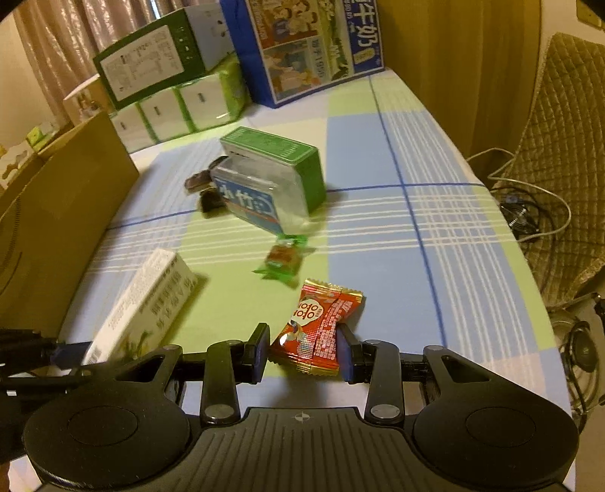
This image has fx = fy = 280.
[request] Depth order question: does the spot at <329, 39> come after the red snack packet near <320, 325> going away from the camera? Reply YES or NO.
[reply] YES.
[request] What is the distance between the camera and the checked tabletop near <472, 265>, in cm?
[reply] 19.1 centimeters.
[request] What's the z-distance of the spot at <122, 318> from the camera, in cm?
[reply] 17.2 centimeters.
